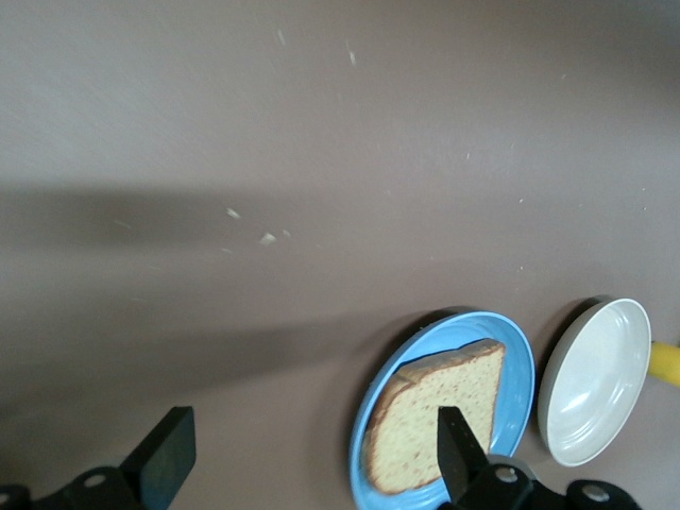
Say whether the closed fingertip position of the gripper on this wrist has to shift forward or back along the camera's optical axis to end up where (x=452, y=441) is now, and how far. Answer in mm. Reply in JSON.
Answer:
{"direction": "back", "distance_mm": 37}

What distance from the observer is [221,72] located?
0.213m

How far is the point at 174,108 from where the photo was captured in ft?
0.674

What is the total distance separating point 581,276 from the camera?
0.435 metres

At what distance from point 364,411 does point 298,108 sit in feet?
0.673

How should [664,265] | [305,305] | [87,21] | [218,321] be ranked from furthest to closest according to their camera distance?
[664,265] → [305,305] → [218,321] → [87,21]

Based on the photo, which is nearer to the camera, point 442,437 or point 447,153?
point 442,437

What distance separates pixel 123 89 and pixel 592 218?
42.8 centimetres

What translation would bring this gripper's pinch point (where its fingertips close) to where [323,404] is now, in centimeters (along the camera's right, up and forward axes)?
(-0.4, -4.1, 13.0)

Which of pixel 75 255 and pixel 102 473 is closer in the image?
pixel 102 473

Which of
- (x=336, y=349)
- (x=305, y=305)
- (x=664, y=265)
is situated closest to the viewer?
(x=305, y=305)

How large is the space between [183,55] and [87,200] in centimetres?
8.5

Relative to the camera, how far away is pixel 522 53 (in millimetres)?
320

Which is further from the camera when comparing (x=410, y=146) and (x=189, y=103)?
(x=410, y=146)

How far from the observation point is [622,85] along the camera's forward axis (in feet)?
1.301

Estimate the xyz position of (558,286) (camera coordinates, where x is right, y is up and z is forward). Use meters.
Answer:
(0.219, -0.027, 0.416)

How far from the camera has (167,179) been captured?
0.211 meters

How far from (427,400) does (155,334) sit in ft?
0.651

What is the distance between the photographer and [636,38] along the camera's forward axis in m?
0.392

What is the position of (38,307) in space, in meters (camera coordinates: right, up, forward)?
(-0.145, -0.023, 0.194)

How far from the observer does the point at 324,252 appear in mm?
268

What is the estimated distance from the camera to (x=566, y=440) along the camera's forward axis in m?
0.483

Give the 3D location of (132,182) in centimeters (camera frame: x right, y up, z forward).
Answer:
(-10.5, 3.8, 20.3)

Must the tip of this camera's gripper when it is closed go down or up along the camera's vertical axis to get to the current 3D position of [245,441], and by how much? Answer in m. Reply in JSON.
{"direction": "down", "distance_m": 0.057}

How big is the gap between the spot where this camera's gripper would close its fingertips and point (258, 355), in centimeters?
10.5

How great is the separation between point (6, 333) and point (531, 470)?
51.4 centimetres

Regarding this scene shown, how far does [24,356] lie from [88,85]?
131mm
